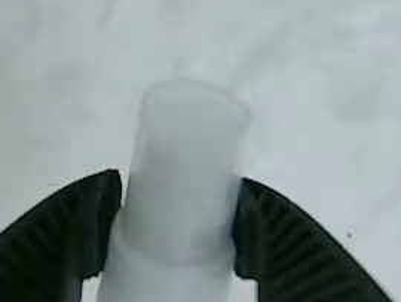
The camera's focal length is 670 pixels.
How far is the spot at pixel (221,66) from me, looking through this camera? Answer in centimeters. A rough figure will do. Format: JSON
{"result_cm": 21}

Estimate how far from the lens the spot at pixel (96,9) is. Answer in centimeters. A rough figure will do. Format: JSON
{"result_cm": 20}

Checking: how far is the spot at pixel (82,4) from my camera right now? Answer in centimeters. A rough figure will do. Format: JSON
{"result_cm": 20}

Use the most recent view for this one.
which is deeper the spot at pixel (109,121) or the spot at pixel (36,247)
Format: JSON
{"result": "spot at pixel (109,121)"}

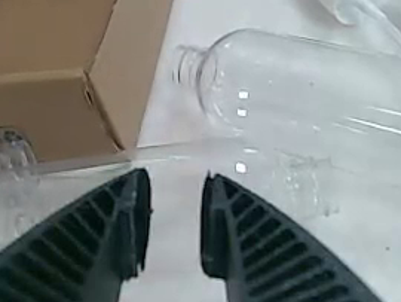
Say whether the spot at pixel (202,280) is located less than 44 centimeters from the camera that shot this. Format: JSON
{"result": true}

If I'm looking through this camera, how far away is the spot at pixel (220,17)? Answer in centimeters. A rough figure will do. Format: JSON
{"result_cm": 34}

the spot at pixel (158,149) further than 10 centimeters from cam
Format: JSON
{"result": true}

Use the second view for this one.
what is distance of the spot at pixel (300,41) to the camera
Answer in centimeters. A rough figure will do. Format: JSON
{"result_cm": 28}

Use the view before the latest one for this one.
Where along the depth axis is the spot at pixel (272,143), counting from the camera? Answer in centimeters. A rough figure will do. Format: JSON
{"result_cm": 22}

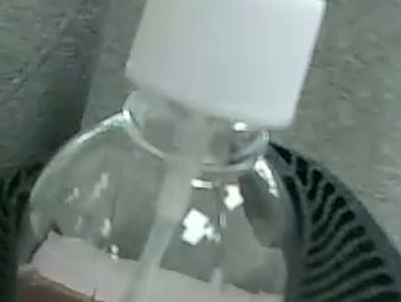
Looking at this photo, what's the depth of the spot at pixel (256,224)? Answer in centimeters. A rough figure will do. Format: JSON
{"result_cm": 10}

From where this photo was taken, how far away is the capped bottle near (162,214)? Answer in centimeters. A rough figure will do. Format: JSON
{"result_cm": 10}

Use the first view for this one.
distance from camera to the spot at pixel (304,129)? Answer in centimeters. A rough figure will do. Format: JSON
{"result_cm": 22}

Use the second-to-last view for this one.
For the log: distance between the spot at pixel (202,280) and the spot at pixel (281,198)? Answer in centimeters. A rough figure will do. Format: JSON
{"result_cm": 4}

